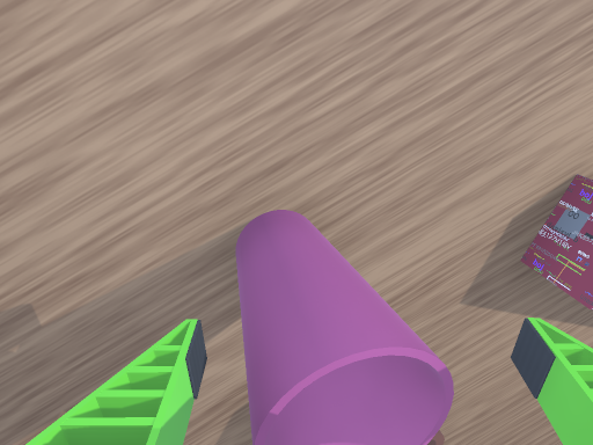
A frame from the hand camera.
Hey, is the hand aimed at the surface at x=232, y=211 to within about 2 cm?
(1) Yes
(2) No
2
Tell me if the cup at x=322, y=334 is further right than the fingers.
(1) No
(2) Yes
1
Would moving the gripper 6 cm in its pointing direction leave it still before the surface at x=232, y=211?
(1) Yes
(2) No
1
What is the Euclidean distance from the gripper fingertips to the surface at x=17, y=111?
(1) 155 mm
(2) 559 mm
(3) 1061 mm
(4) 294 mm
1
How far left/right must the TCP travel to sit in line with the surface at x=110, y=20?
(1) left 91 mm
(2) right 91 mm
1
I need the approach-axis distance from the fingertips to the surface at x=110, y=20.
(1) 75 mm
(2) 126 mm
1
